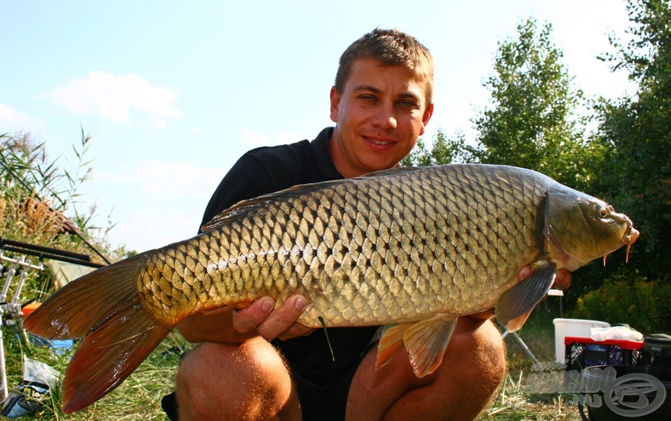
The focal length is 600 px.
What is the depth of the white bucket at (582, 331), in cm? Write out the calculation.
Opposite edges: (553, 324), (610, 324)
Physical size ≈ 38.6 cm
Size in the image = 610 − 553 = 57 px
Depth = focal length × physical size ÷ size in the image = 600 × 38.6 ÷ 57 = 406.3 cm
